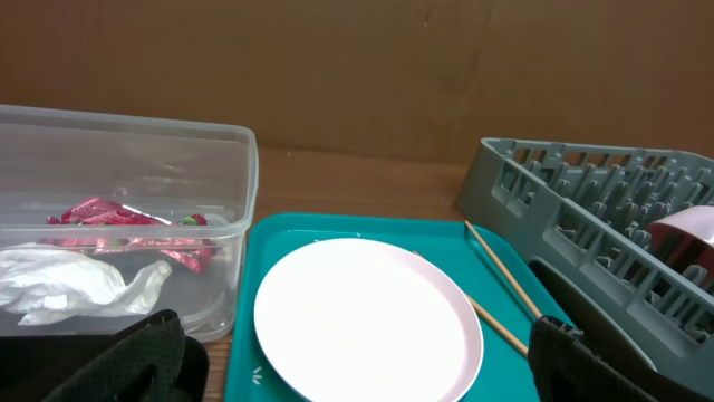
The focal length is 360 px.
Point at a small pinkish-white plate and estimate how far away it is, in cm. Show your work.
Pixel: (368, 327)
Edge pixels: (254, 320), (478, 320)
Size in pixels = 478 - 254 = 224 px
Actual size ~ 18.3 cm
Depth = focal length * actual size / size in pixels = 360 * 18.3 / 224 = 29.4 cm
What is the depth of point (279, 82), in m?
0.550
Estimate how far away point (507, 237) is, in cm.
43.9
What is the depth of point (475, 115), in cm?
63.4
